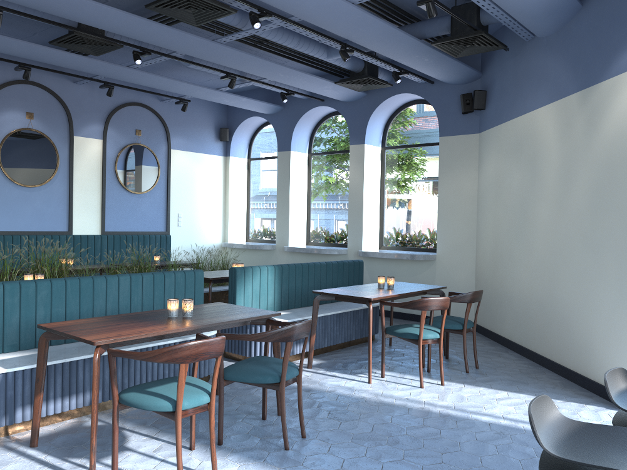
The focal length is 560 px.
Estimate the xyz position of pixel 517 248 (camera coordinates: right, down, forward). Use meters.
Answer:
(2.32, 0.16, 6.34)

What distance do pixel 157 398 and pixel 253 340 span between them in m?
0.69

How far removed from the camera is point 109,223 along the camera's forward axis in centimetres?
907

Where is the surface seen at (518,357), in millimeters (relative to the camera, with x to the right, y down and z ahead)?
(2232, 1331, 6065)

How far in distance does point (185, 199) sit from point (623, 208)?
7.52m

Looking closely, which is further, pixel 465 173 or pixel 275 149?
pixel 275 149

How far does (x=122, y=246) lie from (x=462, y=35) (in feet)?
20.4

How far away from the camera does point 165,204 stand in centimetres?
987

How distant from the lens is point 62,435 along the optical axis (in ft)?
11.8

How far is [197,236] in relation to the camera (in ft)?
34.2

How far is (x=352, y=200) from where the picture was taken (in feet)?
29.3

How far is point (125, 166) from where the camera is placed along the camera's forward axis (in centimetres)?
924

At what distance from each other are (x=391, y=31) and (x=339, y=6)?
0.87 m

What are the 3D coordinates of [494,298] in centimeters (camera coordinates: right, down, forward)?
(226, 79, 694)

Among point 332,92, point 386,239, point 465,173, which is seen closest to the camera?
point 465,173

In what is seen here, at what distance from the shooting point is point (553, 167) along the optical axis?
219 inches

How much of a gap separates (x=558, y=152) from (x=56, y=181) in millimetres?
6934

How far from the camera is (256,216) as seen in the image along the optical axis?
36.3 ft

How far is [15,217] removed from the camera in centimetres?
795

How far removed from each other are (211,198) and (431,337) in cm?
669

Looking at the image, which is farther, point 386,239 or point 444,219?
point 386,239

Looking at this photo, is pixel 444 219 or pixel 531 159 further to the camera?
pixel 444 219

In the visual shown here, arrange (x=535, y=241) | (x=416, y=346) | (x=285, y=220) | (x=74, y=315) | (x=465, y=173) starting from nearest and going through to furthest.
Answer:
1. (x=74, y=315)
2. (x=535, y=241)
3. (x=416, y=346)
4. (x=465, y=173)
5. (x=285, y=220)
